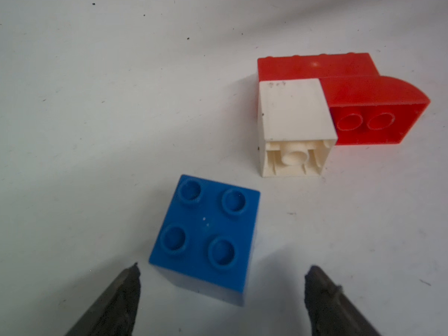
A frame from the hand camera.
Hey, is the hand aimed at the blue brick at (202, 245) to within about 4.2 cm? Yes
